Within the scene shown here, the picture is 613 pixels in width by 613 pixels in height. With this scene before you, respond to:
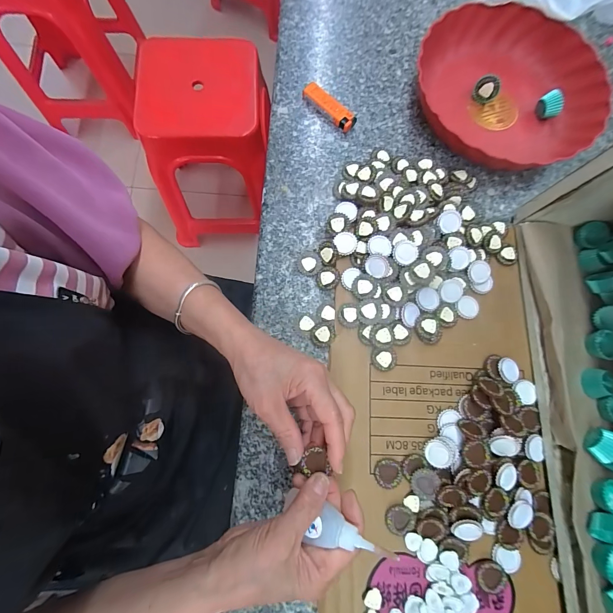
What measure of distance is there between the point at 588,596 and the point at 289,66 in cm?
68.1

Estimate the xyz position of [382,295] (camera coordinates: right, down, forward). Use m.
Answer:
(0.085, -0.012, 0.353)

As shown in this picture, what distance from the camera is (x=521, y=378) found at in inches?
13.89

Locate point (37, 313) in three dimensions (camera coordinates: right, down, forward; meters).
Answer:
(-0.159, 0.004, 0.186)

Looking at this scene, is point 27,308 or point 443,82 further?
point 443,82

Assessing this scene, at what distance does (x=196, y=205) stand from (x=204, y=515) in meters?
1.09

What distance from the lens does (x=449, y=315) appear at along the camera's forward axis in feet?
1.17

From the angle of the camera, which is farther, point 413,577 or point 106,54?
point 106,54

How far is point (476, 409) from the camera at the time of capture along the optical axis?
0.34m

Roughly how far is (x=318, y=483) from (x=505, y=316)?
0.29 meters

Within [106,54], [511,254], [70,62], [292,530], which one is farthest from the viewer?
[70,62]

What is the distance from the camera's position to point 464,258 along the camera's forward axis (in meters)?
0.37

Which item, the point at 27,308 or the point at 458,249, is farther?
the point at 458,249

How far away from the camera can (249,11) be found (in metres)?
1.33

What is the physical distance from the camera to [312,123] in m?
0.42

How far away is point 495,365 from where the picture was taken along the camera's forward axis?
13.63 inches

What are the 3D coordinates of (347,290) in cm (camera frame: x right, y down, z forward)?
(4.8, -1.8, 36.3)

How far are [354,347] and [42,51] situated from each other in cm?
174.6

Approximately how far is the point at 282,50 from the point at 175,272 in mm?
366

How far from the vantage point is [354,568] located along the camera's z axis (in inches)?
11.89

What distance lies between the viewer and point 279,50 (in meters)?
0.44

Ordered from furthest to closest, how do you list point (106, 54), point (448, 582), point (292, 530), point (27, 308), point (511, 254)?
1. point (106, 54)
2. point (511, 254)
3. point (448, 582)
4. point (292, 530)
5. point (27, 308)

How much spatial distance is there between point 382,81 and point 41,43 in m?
1.53
